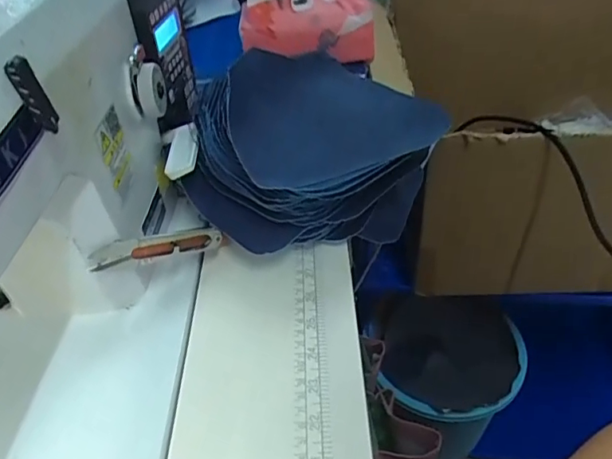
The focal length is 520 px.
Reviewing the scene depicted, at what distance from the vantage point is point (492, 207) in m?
0.68

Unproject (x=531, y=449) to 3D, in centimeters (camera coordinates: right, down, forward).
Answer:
(45.0, 43.9, 103.8)

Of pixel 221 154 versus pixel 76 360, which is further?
pixel 221 154

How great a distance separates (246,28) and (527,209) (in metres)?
0.44

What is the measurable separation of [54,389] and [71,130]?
175 millimetres

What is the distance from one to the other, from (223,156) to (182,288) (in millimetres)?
116

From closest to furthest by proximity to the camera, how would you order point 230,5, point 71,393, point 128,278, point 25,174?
1. point 25,174
2. point 71,393
3. point 128,278
4. point 230,5

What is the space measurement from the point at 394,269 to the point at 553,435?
1.787 ft

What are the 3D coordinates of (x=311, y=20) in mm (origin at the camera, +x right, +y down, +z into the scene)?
(8, -269, 670)

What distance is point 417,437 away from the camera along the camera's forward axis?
2.280 ft

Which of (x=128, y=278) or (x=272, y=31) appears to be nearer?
(x=128, y=278)

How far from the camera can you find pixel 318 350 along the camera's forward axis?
362mm

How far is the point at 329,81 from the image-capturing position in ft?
1.73

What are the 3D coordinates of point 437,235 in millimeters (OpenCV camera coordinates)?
(183, 8, 726)

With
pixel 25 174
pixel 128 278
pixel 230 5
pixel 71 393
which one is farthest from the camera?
pixel 230 5

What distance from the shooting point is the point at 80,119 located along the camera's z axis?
0.32 meters

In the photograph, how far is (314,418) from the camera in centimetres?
32.0

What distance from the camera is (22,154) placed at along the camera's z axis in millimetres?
251

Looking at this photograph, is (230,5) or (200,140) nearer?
(200,140)

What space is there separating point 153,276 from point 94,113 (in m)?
0.15

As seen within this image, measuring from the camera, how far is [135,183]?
1.348 ft

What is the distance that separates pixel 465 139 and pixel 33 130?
432 mm

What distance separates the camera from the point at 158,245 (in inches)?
15.41
